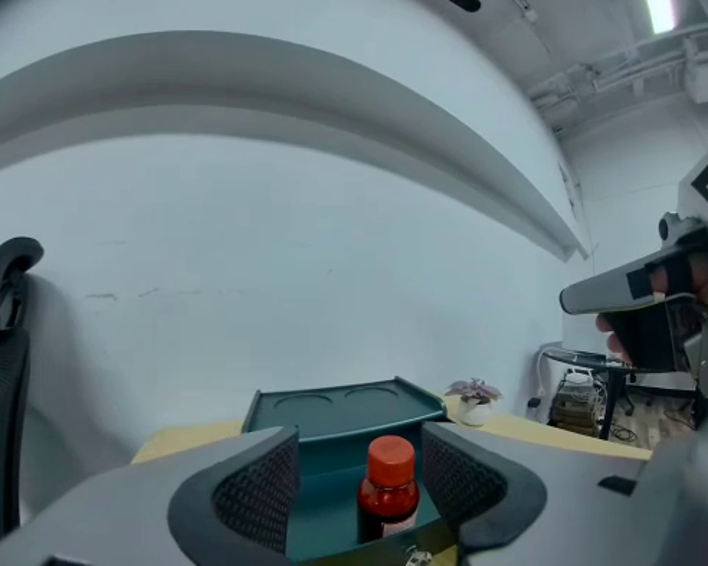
Question: What's farther from the viewpoint: the point at (340, 362) or the bottle @ (390, 481)?
Answer: the point at (340, 362)

Question: How far is the point at (325, 169) from me, looking through this camera? I need it in inches.
Answer: 19.9 inches

Question: What distance separates the point at (360, 231) from the camera? I need it in inches.
Answer: 20.5 inches

Question: Distance of the point at (515, 275) from the lens? I need it in inches.
Answer: 34.5 inches

Question: Of the two, the point at (384, 331) and the point at (505, 185), which is closest to the camera?
Answer: the point at (384, 331)

